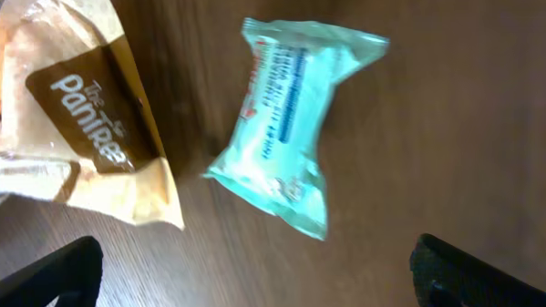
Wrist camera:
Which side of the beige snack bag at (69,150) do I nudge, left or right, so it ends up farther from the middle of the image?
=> right
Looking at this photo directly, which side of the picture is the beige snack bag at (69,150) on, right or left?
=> left
